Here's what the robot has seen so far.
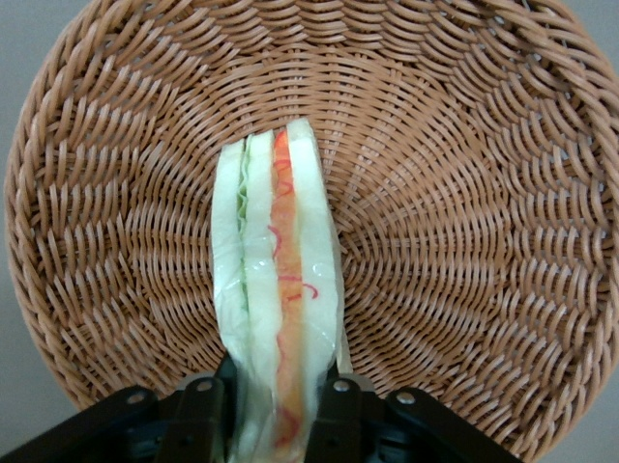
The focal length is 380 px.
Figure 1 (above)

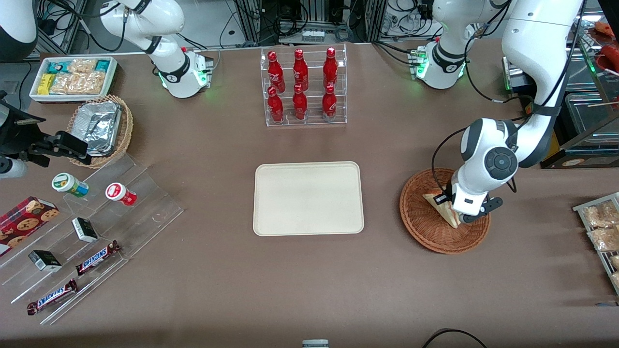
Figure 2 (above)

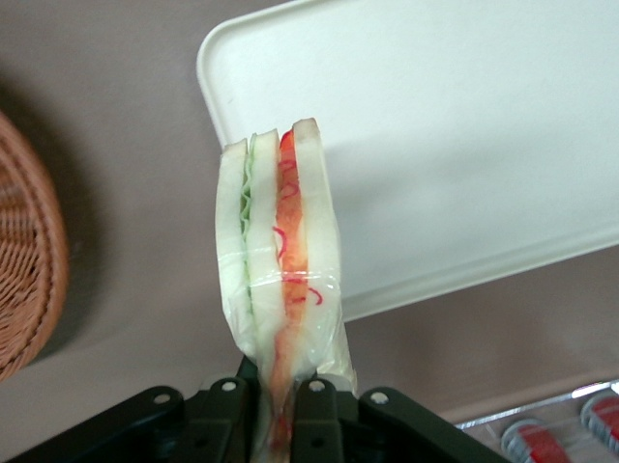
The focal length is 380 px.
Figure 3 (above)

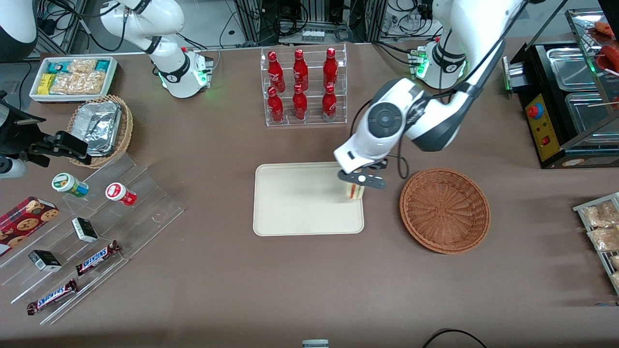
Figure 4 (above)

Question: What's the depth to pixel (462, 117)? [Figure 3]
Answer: About 30.9 cm.

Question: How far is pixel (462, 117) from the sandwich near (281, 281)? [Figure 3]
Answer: Around 24.7 cm, point to point.

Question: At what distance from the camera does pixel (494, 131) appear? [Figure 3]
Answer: Roughly 31.4 cm from the viewpoint.

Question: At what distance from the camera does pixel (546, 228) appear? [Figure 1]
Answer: Estimated at 18.5 cm.

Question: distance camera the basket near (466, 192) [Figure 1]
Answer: The camera is 19.6 cm from the basket near (466, 192).

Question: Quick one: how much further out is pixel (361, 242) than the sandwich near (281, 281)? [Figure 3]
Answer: 19.8 cm.

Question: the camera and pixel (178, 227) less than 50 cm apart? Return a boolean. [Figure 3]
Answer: true

